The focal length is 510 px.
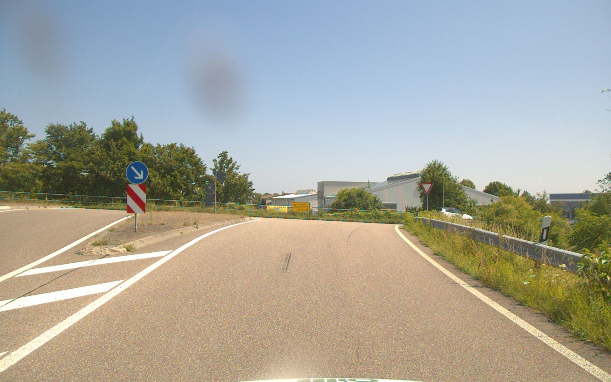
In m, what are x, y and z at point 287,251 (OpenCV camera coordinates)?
(-0.55, 1.45, 12.35)

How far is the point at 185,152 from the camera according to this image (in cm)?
5532

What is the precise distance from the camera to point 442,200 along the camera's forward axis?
5750cm

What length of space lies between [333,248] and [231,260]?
349cm

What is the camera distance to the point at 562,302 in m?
6.80

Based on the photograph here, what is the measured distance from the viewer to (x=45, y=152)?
52521 mm

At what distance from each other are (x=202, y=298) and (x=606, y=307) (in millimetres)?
4949

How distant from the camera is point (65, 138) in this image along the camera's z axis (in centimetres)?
5325

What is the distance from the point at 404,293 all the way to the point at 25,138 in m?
56.2

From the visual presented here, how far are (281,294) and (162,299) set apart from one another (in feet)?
5.40

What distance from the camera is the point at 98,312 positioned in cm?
619

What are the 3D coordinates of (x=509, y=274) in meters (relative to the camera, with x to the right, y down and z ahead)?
(3.30, 1.36, 8.51)

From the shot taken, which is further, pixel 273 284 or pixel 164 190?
pixel 164 190

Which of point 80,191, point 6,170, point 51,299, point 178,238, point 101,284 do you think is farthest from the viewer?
point 80,191

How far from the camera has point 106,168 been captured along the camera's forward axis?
5094cm

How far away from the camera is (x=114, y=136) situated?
174 feet

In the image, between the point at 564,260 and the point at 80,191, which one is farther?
the point at 80,191

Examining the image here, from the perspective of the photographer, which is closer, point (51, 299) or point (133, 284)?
point (51, 299)

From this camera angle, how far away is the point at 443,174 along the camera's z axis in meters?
57.9

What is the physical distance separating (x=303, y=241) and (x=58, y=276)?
7.50 m

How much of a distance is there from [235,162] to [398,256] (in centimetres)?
4678

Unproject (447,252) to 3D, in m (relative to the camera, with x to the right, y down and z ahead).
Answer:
(3.44, 1.53, 12.87)

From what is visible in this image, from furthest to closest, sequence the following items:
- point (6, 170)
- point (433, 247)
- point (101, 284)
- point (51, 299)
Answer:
point (6, 170)
point (433, 247)
point (101, 284)
point (51, 299)
